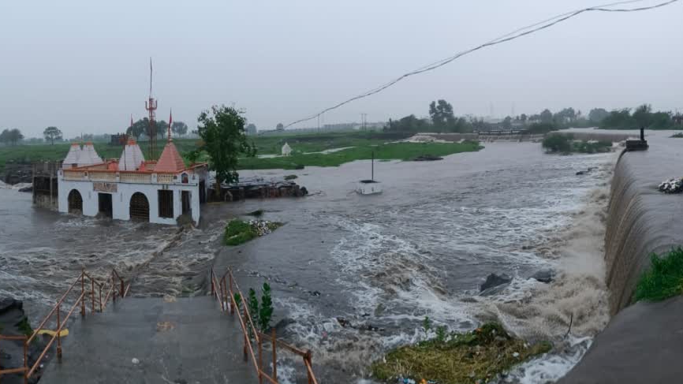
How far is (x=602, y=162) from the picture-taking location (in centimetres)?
5308

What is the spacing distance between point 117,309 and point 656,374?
779 centimetres

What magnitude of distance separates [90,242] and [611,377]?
22.3 m

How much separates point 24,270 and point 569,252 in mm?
18907

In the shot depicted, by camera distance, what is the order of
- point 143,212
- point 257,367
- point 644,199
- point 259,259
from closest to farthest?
point 257,367
point 644,199
point 259,259
point 143,212

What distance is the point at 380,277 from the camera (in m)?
16.3

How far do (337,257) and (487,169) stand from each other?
36.5 m

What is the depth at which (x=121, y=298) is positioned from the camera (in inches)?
402

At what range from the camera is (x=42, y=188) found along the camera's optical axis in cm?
3383

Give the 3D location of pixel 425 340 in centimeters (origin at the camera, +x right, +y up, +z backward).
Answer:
(163, -291, -1072)

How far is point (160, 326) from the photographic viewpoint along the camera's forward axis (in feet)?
25.1

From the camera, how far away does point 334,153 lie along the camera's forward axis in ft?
256

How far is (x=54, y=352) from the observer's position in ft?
26.6

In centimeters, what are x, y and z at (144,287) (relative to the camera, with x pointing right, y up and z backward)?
(-627, -304, -1680)

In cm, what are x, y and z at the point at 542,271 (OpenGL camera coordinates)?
(554, -222, -1549)

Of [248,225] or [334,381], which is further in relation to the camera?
[248,225]

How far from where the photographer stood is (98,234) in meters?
25.2

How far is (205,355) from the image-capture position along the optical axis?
658 cm

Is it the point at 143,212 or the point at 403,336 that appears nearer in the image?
the point at 403,336

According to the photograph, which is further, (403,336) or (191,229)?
(191,229)

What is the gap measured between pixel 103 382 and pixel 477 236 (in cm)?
1810

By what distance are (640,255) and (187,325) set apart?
28.5ft

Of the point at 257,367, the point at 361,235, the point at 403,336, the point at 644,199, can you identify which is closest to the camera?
the point at 257,367
